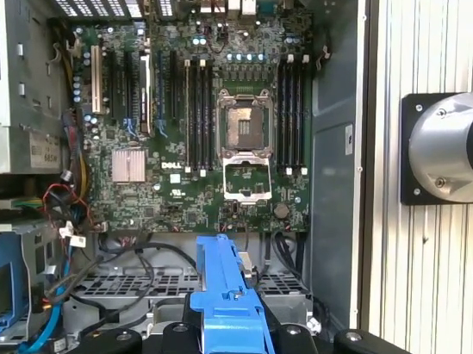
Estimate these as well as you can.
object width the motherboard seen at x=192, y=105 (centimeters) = 31
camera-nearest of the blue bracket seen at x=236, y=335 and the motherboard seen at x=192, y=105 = blue bracket
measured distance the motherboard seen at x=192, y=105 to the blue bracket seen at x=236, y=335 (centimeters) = 39
